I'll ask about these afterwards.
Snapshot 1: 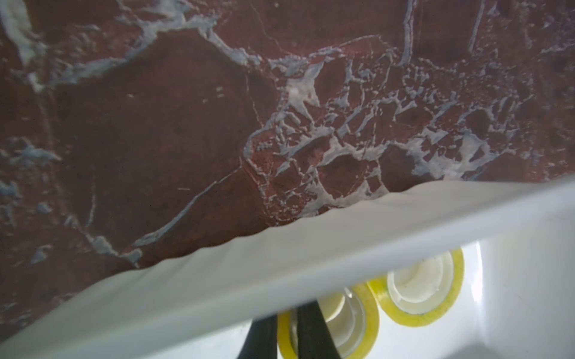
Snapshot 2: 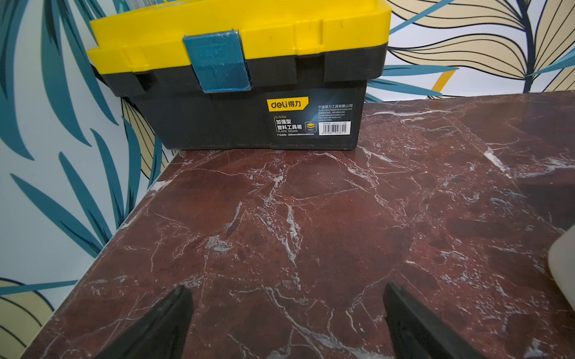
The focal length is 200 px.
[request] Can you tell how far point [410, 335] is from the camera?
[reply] approximately 8 cm
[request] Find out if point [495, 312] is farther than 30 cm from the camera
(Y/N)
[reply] N
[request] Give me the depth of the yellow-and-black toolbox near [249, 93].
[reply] approximately 26 cm
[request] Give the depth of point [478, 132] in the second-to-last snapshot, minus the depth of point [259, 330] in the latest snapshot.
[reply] -4 cm
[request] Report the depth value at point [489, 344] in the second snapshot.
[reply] approximately 14 cm
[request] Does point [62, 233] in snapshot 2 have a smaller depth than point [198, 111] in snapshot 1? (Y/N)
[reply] N
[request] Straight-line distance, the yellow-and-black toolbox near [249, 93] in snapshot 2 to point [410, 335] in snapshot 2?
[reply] approximately 26 cm
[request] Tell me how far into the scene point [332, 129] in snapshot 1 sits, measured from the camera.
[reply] approximately 10 cm
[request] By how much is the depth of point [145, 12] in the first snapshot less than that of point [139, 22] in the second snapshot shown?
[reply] 14 cm
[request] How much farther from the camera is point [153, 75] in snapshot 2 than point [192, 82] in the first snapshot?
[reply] 16 cm
